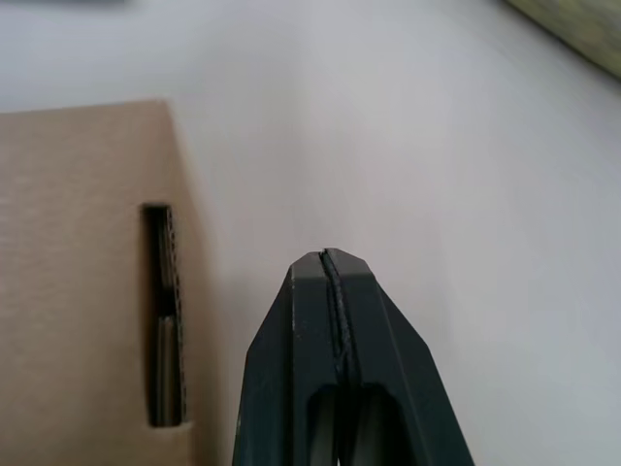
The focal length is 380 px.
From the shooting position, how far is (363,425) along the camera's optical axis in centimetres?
6.0

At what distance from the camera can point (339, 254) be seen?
87mm

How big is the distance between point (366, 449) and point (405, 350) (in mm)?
17

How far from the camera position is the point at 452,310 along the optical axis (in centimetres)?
13.3

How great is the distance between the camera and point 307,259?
8.6 centimetres

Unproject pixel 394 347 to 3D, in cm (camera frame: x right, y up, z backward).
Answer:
(1.5, -1.9, -6.2)

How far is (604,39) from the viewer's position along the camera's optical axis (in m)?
0.187

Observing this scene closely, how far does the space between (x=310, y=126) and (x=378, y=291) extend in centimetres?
11.7

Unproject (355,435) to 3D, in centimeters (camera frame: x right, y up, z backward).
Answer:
(0.8, -3.3, -6.1)

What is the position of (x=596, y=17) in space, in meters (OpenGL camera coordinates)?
(0.145, 0.106, -0.187)

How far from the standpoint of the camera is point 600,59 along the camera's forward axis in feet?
0.633

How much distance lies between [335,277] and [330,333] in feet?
0.047

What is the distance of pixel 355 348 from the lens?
0.061 metres

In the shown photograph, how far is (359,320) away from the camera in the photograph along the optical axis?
6.5 cm

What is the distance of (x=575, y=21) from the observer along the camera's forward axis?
0.632 ft
